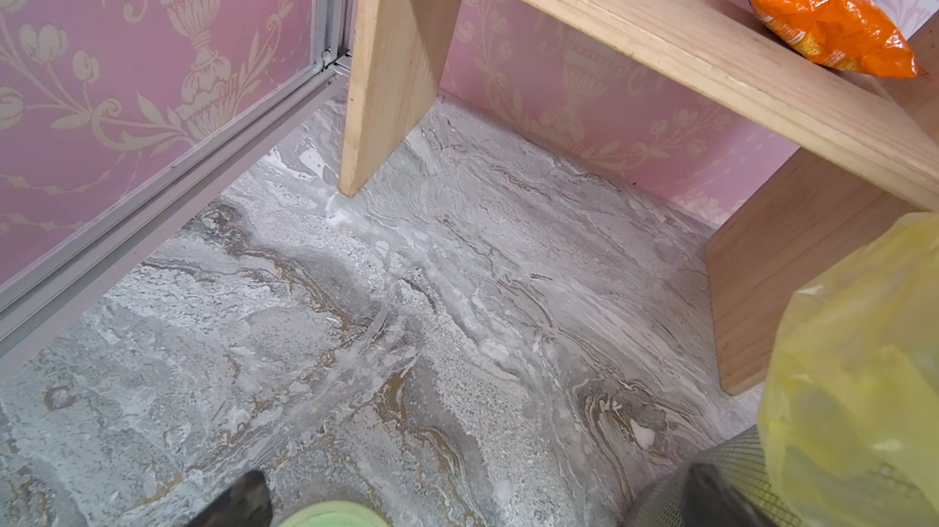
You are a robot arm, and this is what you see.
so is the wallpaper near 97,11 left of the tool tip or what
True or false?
true
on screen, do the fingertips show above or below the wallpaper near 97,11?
Below.
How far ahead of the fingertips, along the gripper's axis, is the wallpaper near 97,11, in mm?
252 mm.
